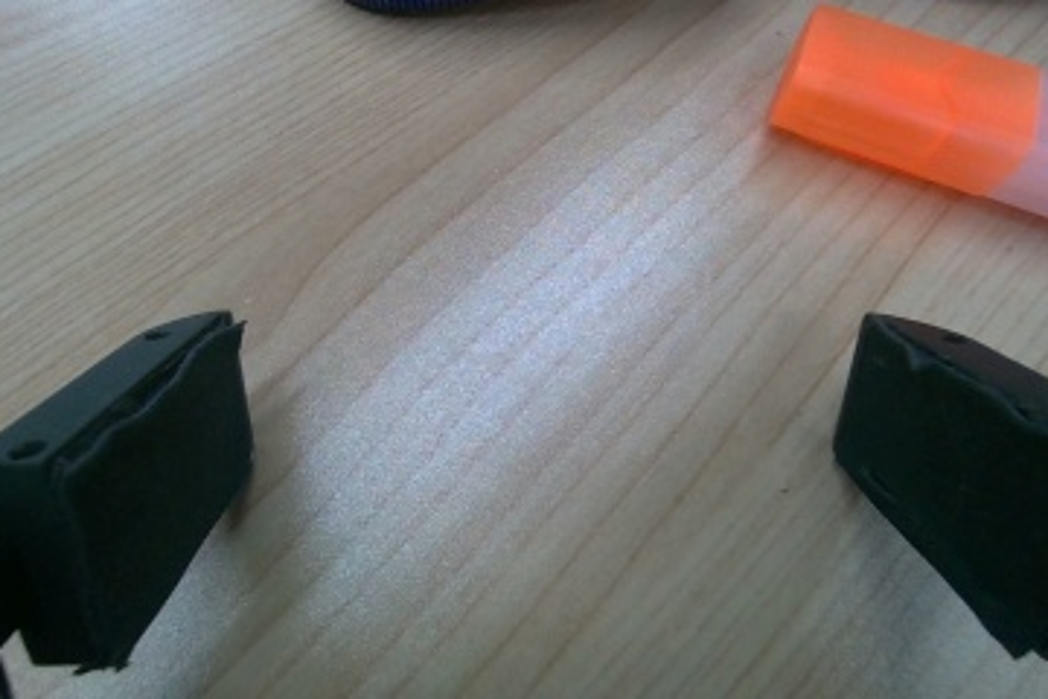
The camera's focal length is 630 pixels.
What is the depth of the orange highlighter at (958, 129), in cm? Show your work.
Real size ≈ 2.3 cm
Opposite edges: (941, 186), (983, 53)
Apparent size = sqrt((983 - 941)^2 + (186 - 53)^2) = 139 px
Distance = focal length * real size / apparent size = 630 * 2.3 / 139 = 10.4 cm
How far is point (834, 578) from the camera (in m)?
0.091
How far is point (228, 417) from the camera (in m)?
0.081
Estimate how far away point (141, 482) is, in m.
0.064
